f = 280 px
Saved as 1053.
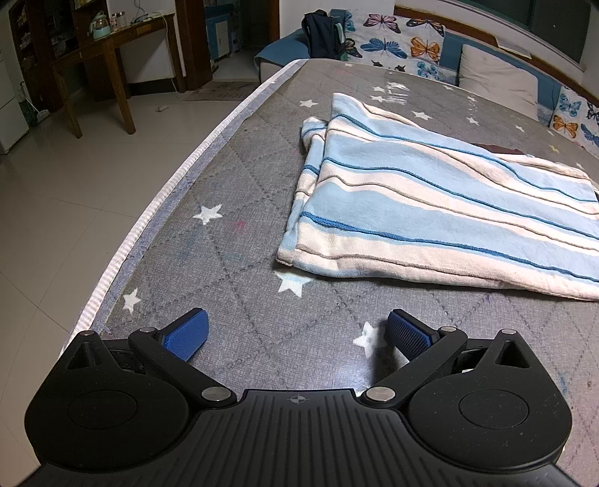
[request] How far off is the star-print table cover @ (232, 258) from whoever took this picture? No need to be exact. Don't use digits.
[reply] One hundred eighty millimetres
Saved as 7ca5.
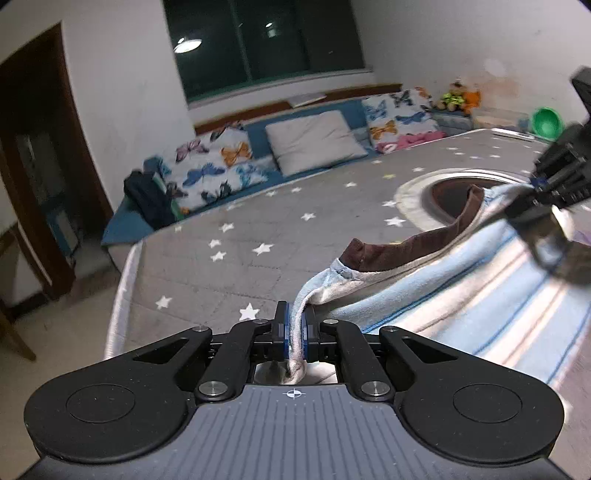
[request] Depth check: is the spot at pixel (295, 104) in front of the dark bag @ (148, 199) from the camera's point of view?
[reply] No
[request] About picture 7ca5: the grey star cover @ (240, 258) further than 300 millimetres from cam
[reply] Yes
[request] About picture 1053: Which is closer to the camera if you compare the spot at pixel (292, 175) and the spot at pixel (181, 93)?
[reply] The spot at pixel (292, 175)
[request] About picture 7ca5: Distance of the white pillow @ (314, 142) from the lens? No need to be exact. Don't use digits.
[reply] One thousand seven hundred sixty-three millimetres
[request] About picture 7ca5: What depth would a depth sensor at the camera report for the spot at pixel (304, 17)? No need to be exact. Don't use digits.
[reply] Two thousand one hundred seventy-four millimetres
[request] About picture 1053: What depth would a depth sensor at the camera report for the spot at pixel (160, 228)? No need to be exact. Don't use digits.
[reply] One hundred ninety-six millimetres
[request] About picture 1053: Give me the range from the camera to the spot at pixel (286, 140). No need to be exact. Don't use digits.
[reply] Two hundred seventy-one millimetres
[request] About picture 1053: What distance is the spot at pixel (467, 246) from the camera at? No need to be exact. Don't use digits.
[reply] One hundred sixty-nine millimetres
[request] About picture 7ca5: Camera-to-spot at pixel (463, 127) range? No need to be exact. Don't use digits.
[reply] One thousand six hundred eighty-five millimetres
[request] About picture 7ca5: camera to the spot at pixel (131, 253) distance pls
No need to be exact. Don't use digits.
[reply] Four hundred seventy millimetres
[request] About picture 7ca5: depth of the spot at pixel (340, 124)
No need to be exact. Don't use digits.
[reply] One thousand eight hundred forty millimetres
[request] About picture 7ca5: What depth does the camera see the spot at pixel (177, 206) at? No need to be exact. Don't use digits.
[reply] One thousand four hundred thirty-seven millimetres
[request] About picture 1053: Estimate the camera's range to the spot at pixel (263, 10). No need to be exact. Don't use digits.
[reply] Two thousand three hundred ninety-two millimetres
